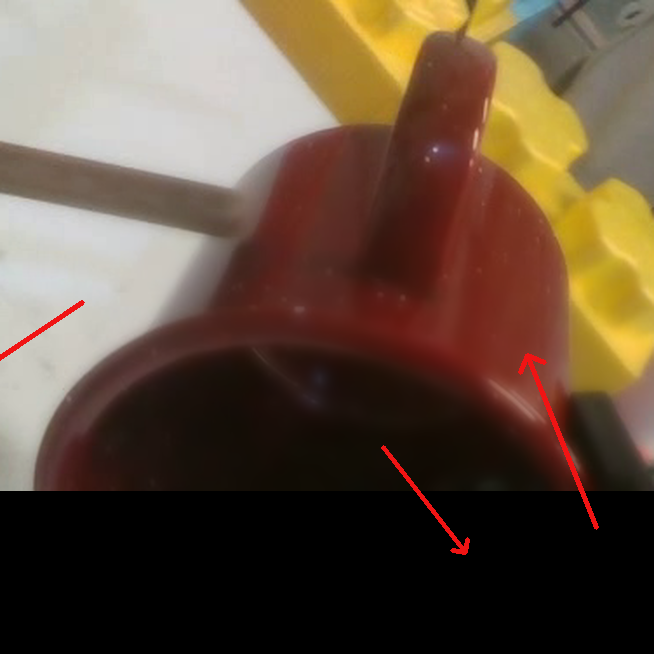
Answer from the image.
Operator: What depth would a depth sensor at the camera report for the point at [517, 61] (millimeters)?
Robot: 878 millimetres
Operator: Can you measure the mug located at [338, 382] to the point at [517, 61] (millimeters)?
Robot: 696 millimetres
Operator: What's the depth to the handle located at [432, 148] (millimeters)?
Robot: 146 millimetres
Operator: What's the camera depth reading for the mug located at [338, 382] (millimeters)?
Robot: 225 millimetres
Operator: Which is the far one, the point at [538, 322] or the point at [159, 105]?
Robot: The point at [159, 105]
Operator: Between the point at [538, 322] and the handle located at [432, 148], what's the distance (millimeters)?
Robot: 36 millimetres
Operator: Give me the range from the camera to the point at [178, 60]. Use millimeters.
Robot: 504 millimetres
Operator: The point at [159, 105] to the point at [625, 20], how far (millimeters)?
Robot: 652 millimetres
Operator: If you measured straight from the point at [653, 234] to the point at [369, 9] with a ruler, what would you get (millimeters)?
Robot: 297 millimetres
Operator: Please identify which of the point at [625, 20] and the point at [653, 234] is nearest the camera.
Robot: The point at [653, 234]
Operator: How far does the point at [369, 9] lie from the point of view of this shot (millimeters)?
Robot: 829 millimetres
